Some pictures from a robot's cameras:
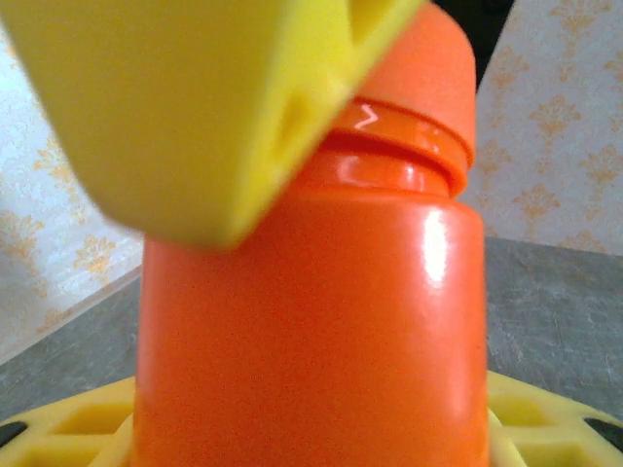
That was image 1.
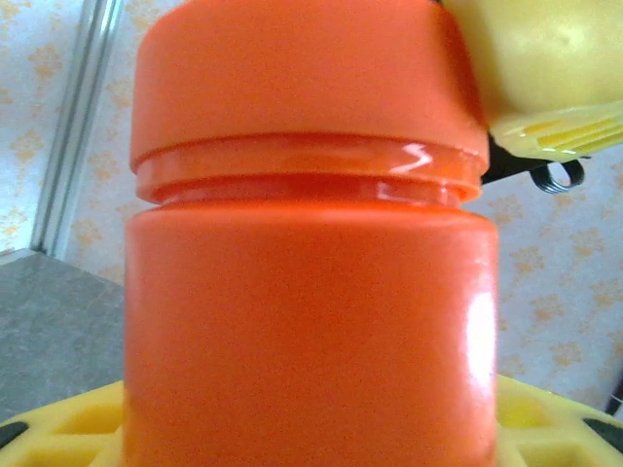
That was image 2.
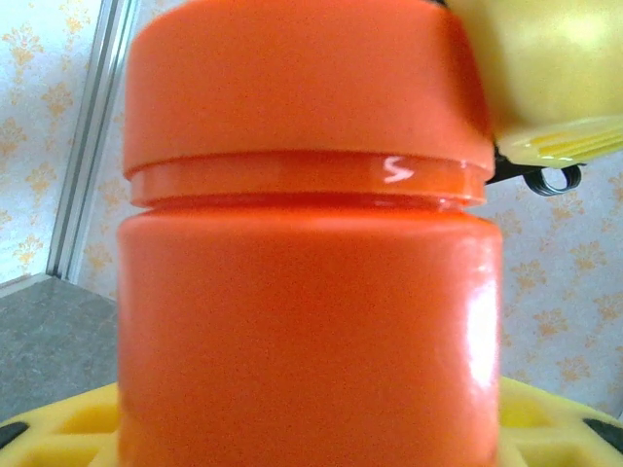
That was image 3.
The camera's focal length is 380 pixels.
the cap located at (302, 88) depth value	45 mm
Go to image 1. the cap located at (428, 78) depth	53 mm
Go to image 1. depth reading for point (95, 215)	480 mm
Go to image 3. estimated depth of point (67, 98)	588 mm
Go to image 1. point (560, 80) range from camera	487 mm
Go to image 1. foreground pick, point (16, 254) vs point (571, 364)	Point (571, 364)
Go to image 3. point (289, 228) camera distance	45 mm
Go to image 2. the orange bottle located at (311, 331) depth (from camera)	48 mm
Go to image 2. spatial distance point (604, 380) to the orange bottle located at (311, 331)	835 mm
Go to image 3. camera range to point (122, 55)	615 mm
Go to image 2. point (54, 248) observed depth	664 mm
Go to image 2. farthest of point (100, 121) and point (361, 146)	Point (100, 121)
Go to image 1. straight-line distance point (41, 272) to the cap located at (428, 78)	496 mm
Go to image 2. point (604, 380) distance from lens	658 mm
